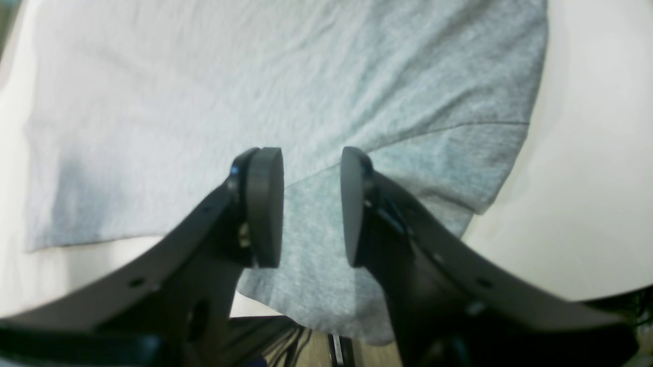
Input: What's the depth of the spot at (634, 299) in this frame?
Output: 164 millimeters
Input: How far does the spot at (391, 22) sit from the spot at (634, 299)?
Output: 254 millimeters
Input: How far into the scene is the spot at (283, 72), counting from the camera?
Output: 268 millimeters
Input: How far is the spot at (491, 52) from me, looking through this camera?
Output: 206 millimeters
Input: At what distance from the camera does the spot at (342, 90) appear?
Output: 245 millimeters
Input: How far off is the spot at (391, 22) from whoever took this picture?
Output: 237 millimeters
